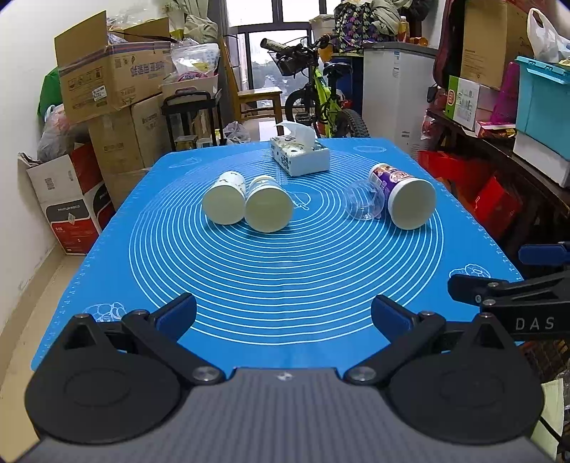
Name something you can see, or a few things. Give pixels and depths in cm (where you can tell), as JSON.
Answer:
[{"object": "bicycle", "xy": [321, 100]}, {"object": "tissue box", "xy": [299, 155], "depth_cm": 49.1}, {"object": "purple printed cup", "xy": [406, 199], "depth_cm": 33.8}, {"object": "clear plastic cup", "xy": [363, 201]}, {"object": "blue mat", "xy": [285, 285], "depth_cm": 29.7}]

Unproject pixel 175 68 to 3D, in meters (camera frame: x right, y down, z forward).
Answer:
(-0.401, -0.597, 0.771)

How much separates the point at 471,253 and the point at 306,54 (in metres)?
1.43

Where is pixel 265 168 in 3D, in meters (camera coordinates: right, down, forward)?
(-0.043, -0.138, 0.557)

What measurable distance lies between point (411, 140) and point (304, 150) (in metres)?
1.20

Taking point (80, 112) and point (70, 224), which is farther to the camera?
point (70, 224)

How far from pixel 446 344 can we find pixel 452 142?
1.37m

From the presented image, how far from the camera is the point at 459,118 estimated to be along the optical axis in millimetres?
880

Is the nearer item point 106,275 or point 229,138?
point 106,275

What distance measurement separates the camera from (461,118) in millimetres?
867

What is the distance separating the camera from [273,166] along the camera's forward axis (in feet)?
1.85

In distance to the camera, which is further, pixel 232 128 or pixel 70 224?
pixel 232 128

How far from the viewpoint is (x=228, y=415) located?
4.4 cm

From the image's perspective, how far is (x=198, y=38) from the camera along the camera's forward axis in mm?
1315

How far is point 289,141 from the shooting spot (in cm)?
53.2

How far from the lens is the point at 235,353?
0.754 ft

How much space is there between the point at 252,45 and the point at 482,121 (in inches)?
101.99

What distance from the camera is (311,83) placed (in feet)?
4.54
